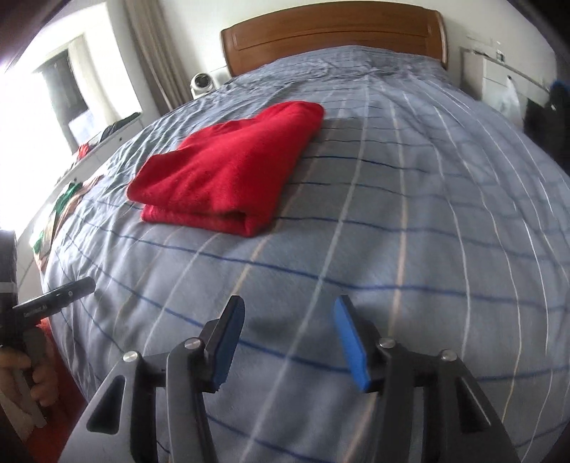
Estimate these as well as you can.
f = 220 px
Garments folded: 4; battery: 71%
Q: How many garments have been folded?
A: 4 garments have been folded.
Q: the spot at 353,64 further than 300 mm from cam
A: Yes
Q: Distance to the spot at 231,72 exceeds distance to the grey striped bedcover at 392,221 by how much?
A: 1300 mm
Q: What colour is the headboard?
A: Brown
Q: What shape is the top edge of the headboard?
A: The top edge of the headboard is gently curved, like a shallow arch.
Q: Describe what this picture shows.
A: A folded piece of cloth lies on a neatly made bed in a bedroom, with black gripper fingers reaching in from the bottom of the view.
